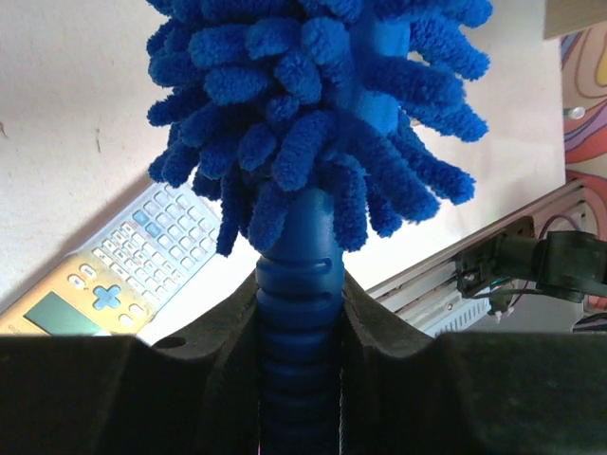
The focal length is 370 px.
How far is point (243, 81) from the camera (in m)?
0.08
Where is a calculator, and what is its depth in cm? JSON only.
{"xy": [110, 286], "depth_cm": 27.4}
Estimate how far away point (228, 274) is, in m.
0.34
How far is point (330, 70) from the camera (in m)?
0.08
